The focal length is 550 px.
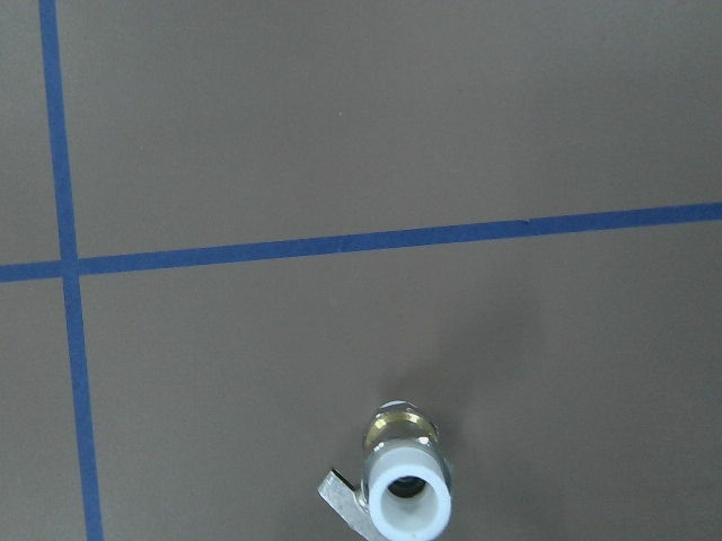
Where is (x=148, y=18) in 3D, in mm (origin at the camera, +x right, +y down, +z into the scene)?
(-151, -147, 320)

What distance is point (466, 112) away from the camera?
0.32 m

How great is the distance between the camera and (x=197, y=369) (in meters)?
0.32

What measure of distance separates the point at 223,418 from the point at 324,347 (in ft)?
0.23

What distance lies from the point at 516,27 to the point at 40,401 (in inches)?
13.82

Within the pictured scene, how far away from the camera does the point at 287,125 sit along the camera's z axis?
1.045ft

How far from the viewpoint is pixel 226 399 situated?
1.040ft

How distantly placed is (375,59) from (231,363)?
0.20 m

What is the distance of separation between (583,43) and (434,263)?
0.507 ft

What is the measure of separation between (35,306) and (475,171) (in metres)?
0.27

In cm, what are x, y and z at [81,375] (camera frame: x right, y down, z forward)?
(-18.8, 6.1, 31.7)

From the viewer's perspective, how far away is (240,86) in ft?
1.05

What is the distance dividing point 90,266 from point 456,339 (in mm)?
215

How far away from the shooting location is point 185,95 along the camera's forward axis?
12.56 inches

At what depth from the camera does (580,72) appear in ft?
1.05

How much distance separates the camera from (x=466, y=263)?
0.32m

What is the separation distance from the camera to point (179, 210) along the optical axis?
0.32 meters

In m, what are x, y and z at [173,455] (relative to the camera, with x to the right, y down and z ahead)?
(-0.135, 0.107, 0.317)
